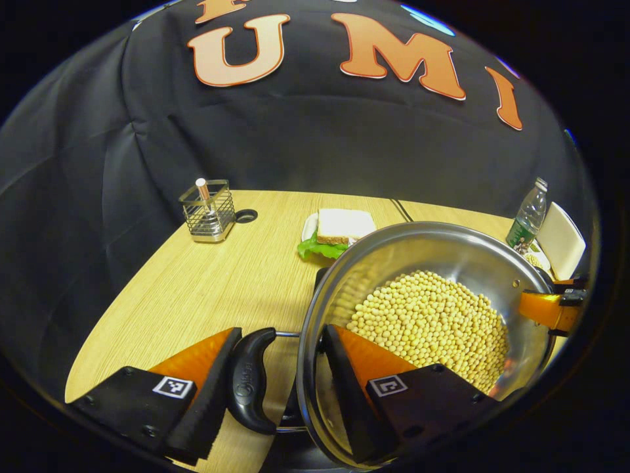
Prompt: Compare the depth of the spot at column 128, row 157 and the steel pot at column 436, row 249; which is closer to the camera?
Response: steel pot at column 436, row 249

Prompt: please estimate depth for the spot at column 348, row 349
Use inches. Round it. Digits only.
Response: 4

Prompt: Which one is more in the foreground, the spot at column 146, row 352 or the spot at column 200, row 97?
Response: spot at column 146, row 352

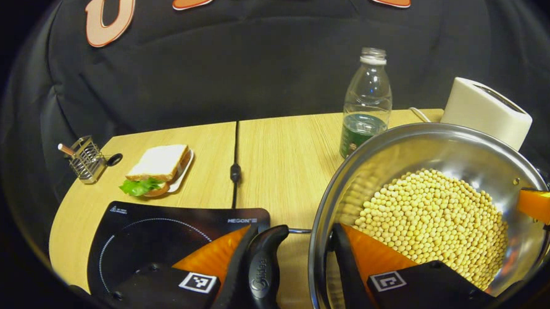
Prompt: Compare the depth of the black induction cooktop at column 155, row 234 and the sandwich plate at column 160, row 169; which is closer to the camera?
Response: black induction cooktop

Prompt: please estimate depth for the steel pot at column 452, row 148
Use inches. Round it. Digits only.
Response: 7

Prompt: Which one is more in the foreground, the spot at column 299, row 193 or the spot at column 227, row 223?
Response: spot at column 227, row 223

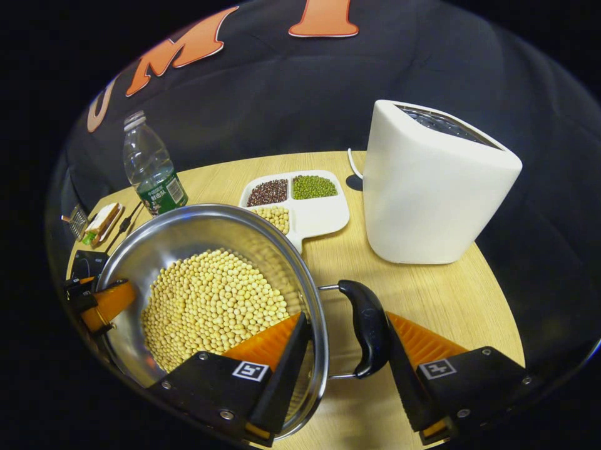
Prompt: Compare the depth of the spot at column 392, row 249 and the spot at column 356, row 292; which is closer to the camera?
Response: spot at column 356, row 292

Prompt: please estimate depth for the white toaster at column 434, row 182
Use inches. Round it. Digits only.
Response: 5

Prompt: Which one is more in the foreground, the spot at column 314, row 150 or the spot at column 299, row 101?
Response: spot at column 299, row 101

